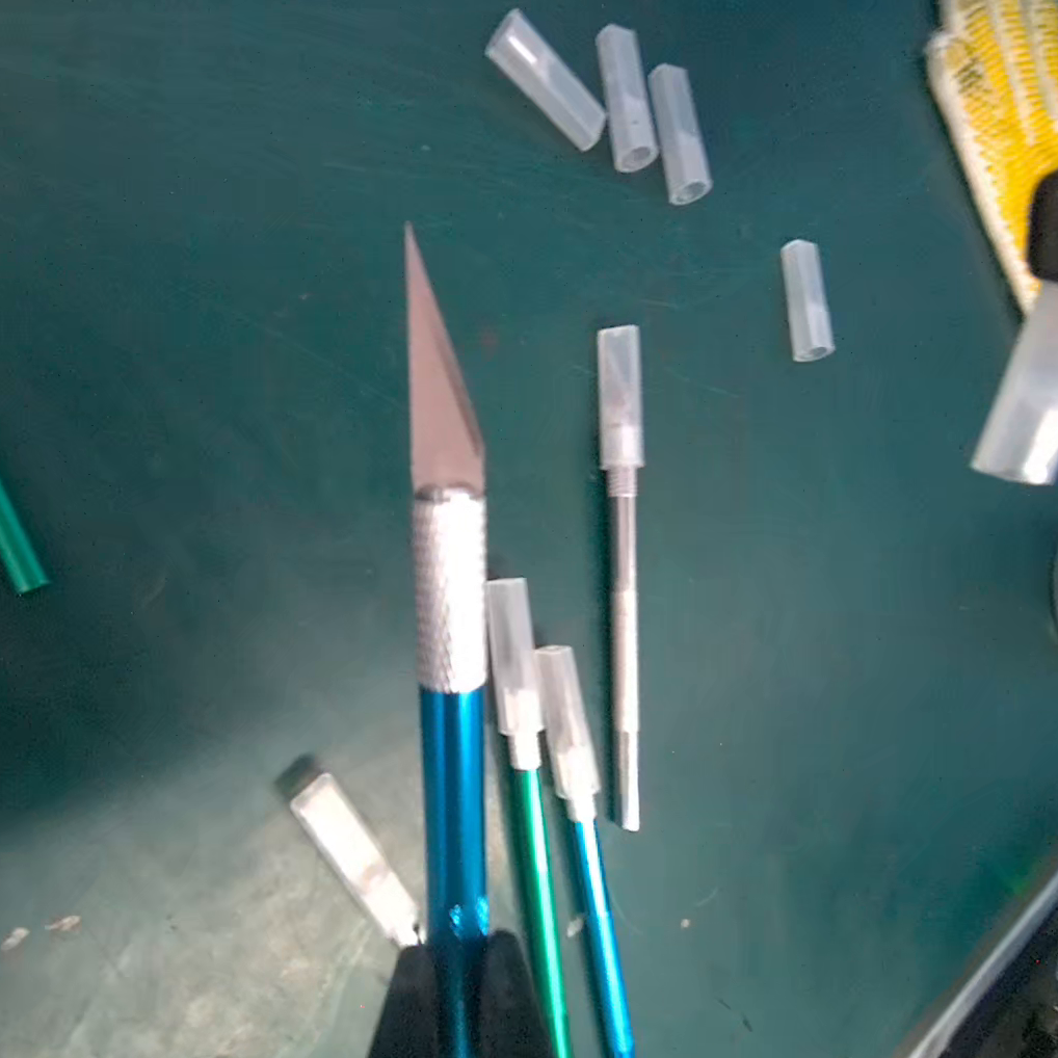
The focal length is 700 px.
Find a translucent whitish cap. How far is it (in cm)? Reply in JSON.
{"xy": [620, 384], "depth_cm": 21.0}
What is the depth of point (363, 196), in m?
0.18
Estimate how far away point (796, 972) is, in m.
0.24
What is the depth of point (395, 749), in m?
0.18
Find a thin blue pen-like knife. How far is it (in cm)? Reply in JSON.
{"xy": [454, 739], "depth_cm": 8.6}
